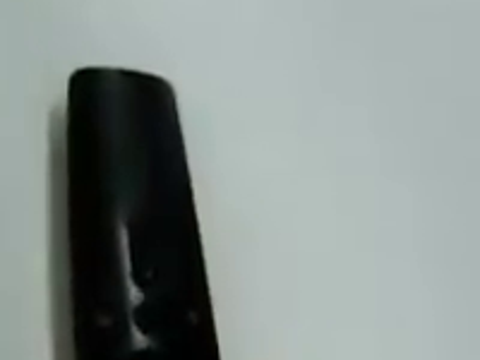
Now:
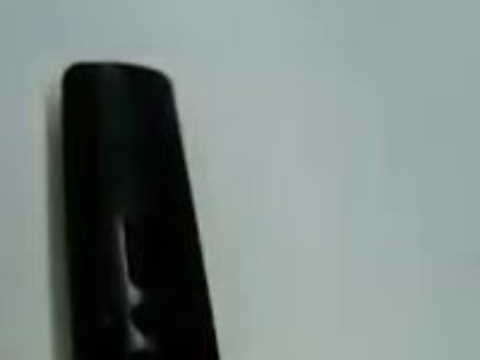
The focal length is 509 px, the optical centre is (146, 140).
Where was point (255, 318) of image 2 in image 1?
out of view
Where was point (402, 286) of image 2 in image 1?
out of view
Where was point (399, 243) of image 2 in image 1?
out of view
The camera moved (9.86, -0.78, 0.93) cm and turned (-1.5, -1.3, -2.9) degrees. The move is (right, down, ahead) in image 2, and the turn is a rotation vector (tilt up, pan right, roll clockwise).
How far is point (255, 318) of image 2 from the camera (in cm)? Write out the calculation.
Match in image 1: out of view, so can't triangulate
Depth ≈ 13.7 cm
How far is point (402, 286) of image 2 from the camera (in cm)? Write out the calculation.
Match in image 1: out of view, so can't triangulate
Depth ≈ 14.2 cm
